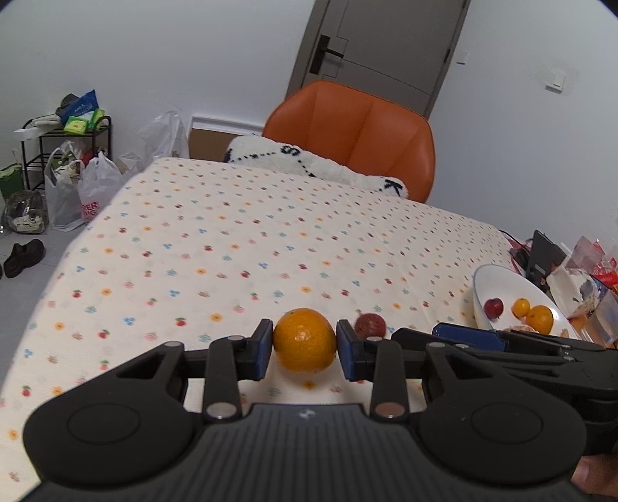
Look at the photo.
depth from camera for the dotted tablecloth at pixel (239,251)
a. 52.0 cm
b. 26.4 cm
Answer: b. 26.4 cm
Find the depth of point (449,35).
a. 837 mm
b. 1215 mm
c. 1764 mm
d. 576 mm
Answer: b. 1215 mm
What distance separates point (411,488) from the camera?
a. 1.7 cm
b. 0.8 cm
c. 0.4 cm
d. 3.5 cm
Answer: d. 3.5 cm
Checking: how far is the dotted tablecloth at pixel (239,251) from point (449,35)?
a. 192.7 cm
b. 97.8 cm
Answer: a. 192.7 cm
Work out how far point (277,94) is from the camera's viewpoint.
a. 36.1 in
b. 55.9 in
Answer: b. 55.9 in
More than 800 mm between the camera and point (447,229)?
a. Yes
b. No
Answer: b. No
